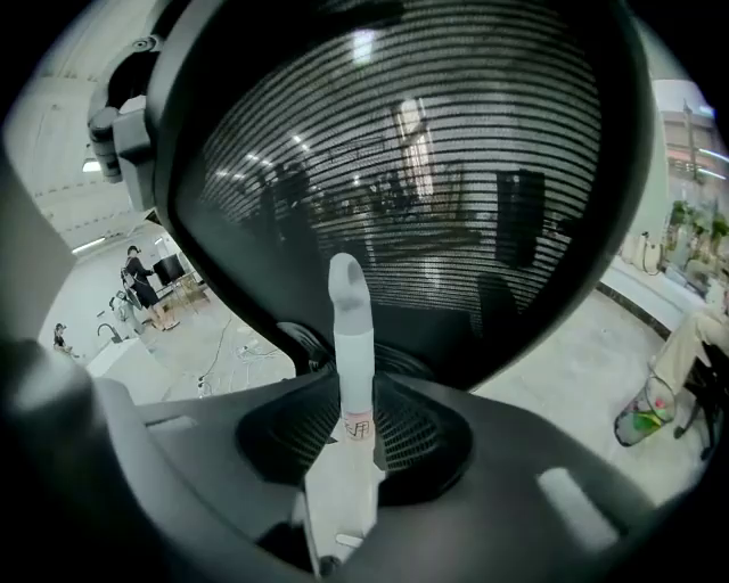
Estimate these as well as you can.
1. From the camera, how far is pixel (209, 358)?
1.33 meters
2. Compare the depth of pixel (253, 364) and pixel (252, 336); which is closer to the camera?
pixel (253, 364)
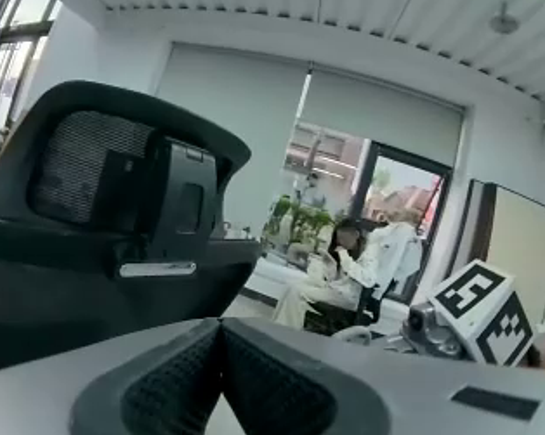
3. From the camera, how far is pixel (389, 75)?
2.53 meters
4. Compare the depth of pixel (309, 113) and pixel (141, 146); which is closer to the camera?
pixel (141, 146)
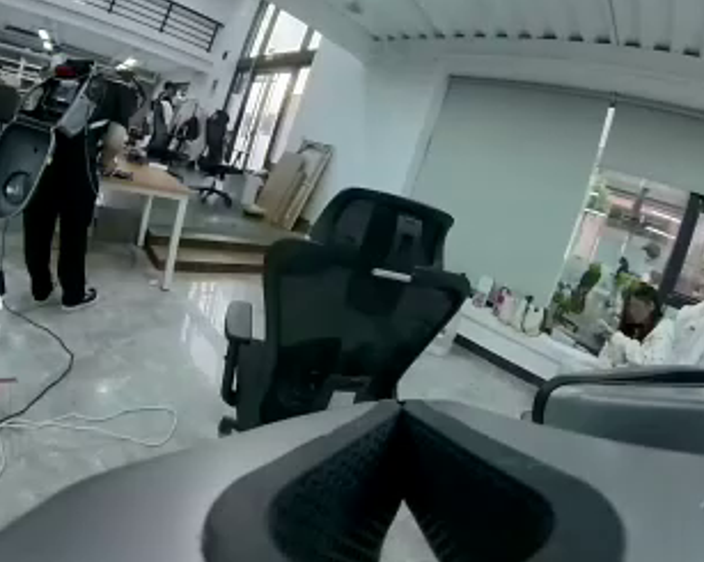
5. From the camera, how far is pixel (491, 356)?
2.89 meters
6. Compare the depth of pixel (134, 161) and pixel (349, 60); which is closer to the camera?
pixel (134, 161)
